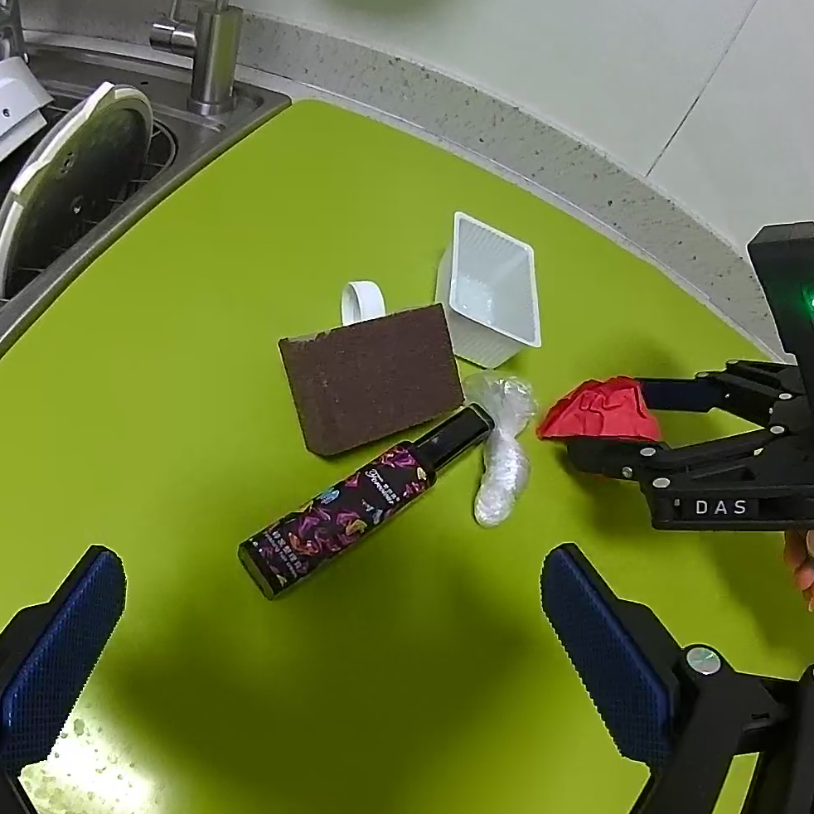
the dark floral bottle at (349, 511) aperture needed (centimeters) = 2.2
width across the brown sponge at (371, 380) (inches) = 1.9
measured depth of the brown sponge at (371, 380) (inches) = 8.1
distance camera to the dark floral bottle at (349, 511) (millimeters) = 187
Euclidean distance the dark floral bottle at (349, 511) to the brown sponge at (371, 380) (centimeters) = 5.4
